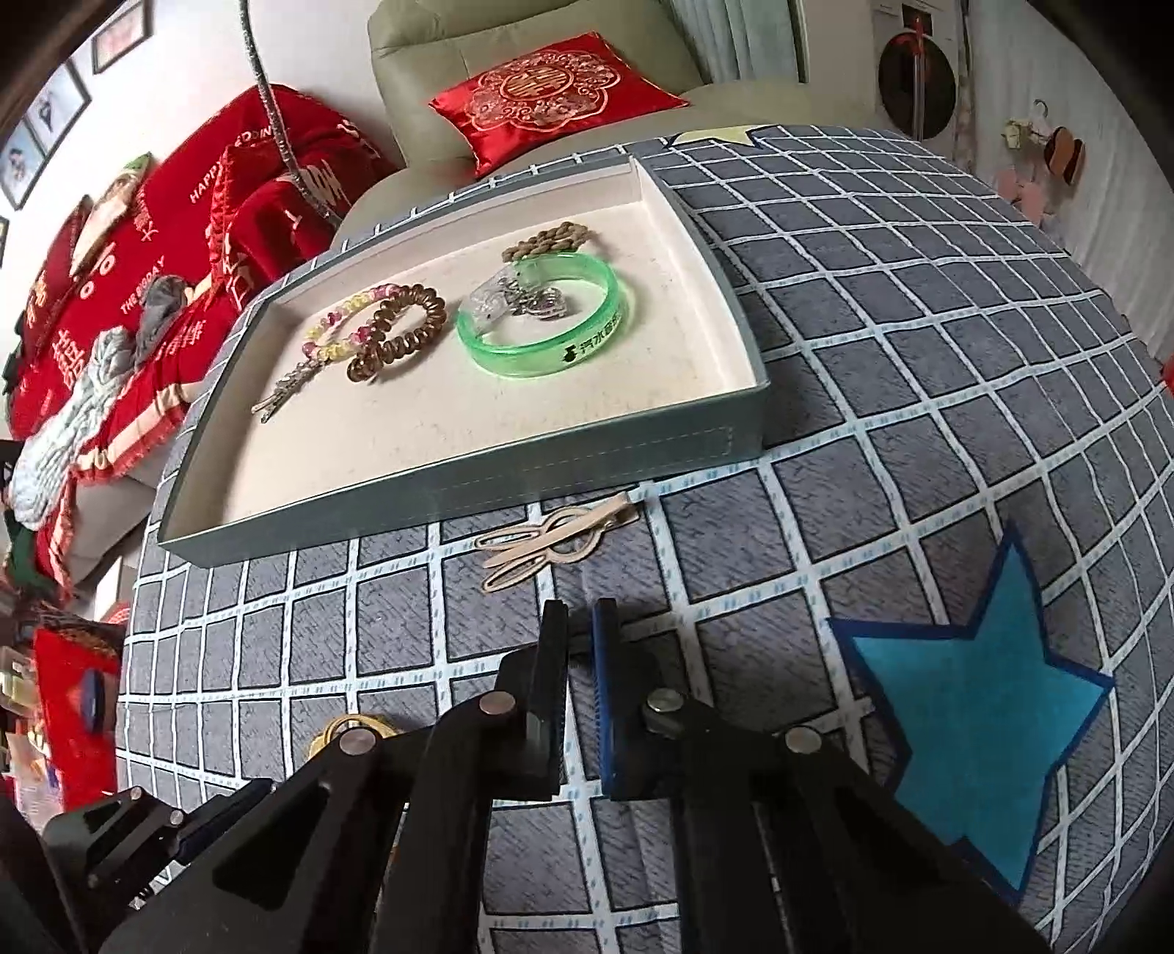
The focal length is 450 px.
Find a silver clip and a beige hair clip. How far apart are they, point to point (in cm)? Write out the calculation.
Silver clip: pixel (282, 392), depth ≈ 22.6 cm
Beige hair clip: pixel (555, 540), depth ≈ 14.3 cm
Gap in the image plane ≈ 18.7 cm
Depth gap = 22.6 − 14.3 = 8.3 cm
Straight-line distance = √(gap in the image plane² + depth gap²) = √(18.7² + 8.3²) = 20.5 cm
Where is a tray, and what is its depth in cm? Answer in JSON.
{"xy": [454, 476], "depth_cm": 13.3}
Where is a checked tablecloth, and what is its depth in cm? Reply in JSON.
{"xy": [881, 368], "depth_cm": 14.4}
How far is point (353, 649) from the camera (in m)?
0.146
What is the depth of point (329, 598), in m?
0.159
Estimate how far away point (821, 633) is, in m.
0.110
